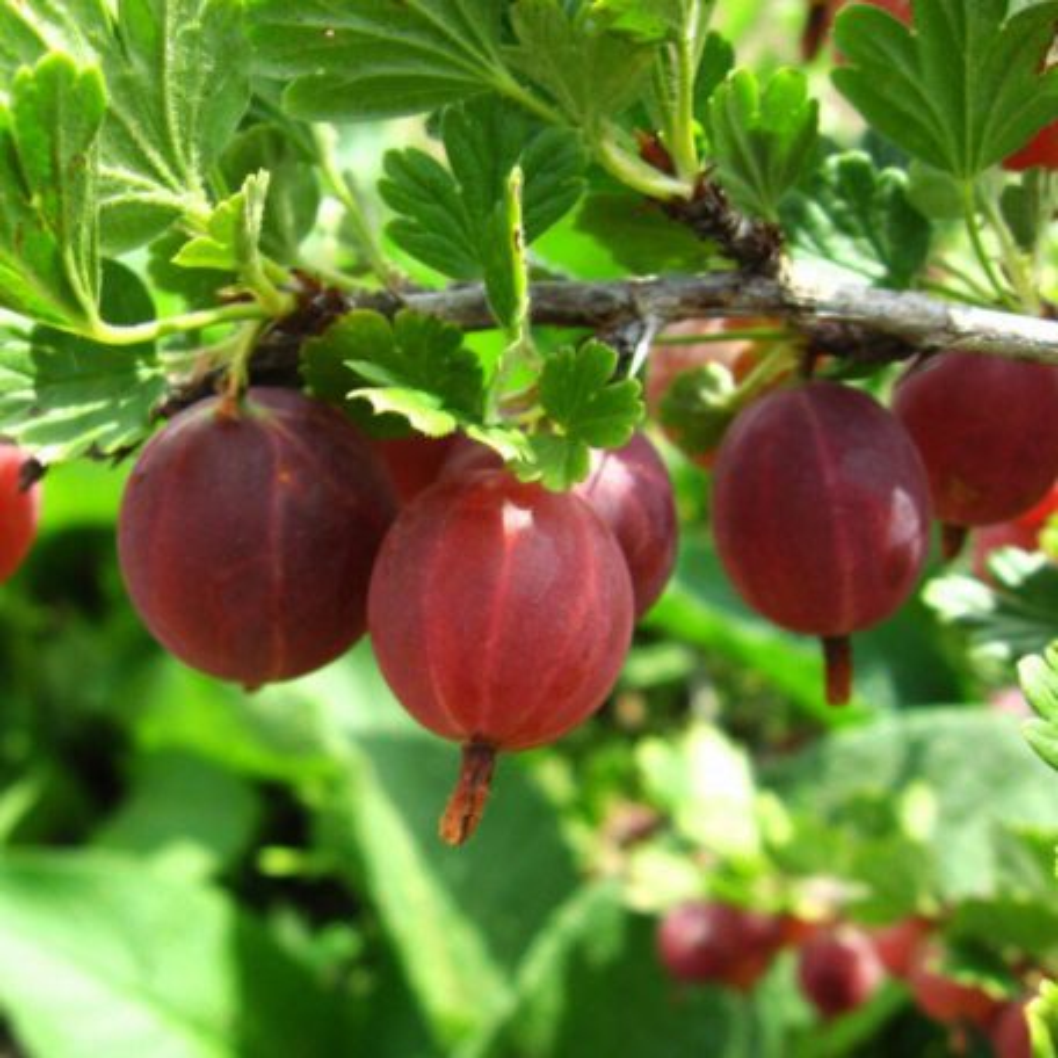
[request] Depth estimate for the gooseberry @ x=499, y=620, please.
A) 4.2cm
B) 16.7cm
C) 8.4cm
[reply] B) 16.7cm
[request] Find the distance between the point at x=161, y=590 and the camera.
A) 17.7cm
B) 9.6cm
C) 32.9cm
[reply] A) 17.7cm
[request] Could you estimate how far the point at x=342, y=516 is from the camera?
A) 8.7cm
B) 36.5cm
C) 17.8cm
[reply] C) 17.8cm
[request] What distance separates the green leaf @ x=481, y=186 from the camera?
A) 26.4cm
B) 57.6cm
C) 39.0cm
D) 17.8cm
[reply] D) 17.8cm
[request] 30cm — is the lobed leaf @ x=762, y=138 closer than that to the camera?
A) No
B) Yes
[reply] B) Yes
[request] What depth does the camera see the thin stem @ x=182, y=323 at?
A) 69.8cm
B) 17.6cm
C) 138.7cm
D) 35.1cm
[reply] B) 17.6cm
